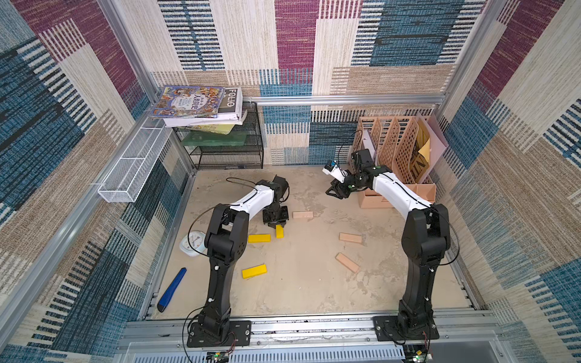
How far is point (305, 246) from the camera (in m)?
0.951
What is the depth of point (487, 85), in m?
0.770
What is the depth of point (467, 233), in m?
0.884
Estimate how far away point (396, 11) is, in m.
0.734
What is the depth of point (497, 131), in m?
0.737
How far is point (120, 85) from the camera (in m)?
0.766
